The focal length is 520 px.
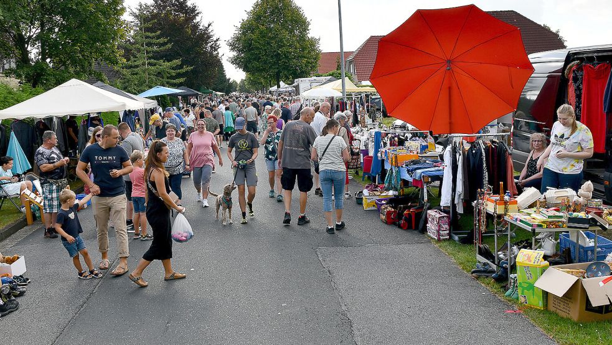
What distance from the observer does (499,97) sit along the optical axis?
697 centimetres

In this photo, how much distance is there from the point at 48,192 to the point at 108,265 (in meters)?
2.20

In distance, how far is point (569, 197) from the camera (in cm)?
618

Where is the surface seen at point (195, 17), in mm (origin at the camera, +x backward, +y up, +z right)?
(-47000, 14082, -9990)

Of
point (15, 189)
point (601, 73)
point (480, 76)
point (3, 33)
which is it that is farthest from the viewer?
point (3, 33)

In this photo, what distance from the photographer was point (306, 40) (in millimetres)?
64250

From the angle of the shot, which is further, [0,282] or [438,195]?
[438,195]

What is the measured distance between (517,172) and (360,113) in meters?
9.54

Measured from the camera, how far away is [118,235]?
7.02 meters

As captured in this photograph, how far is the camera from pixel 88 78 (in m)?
24.3

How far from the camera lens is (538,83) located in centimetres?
1027

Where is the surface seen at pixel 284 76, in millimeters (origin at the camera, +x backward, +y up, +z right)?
(-63750, 11828, -2680)

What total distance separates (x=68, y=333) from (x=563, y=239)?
18.5 feet

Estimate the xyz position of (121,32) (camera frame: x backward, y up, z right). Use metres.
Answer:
(-24.00, 6.50, -8.53)

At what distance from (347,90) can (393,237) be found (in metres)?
14.1

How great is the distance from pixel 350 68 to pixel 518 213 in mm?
57622

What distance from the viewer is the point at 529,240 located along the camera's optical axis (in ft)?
23.1

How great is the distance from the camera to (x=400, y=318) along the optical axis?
5359mm

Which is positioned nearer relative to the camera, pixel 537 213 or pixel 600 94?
pixel 537 213

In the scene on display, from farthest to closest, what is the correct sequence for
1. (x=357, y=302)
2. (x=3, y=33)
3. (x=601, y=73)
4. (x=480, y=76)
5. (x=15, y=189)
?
(x=3, y=33) > (x=15, y=189) > (x=601, y=73) > (x=480, y=76) > (x=357, y=302)

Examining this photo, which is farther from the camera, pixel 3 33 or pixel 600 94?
pixel 3 33

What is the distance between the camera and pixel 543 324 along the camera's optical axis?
5086 millimetres

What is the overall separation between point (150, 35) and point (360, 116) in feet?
80.3
